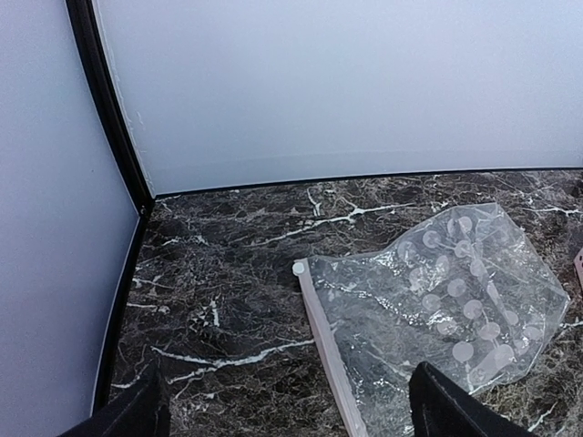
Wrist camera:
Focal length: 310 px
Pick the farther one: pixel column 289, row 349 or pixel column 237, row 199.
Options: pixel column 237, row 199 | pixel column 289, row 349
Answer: pixel column 237, row 199
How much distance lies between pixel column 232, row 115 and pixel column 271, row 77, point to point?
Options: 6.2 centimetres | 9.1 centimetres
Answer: 9.1 centimetres
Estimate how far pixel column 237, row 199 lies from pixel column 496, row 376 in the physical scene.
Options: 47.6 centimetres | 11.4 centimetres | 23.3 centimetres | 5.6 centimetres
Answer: 47.6 centimetres
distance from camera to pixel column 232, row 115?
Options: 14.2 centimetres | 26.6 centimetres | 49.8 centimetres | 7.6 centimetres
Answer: 49.8 centimetres
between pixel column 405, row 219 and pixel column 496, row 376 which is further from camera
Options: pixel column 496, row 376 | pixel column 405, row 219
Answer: pixel column 405, row 219
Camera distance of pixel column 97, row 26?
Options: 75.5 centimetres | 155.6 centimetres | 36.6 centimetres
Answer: 36.6 centimetres
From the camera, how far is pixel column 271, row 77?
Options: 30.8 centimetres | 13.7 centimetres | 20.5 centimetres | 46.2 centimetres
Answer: 46.2 centimetres
